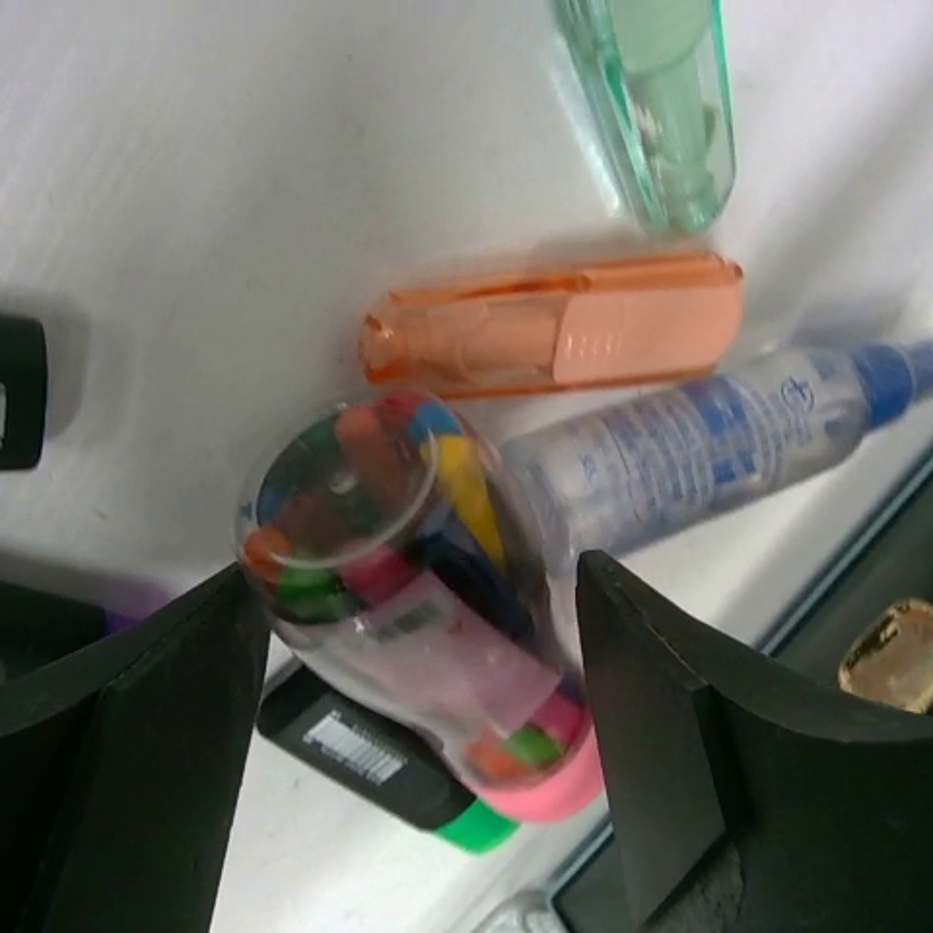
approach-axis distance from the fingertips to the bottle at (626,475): 0.02 m.
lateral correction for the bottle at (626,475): 0.04 m to the right.
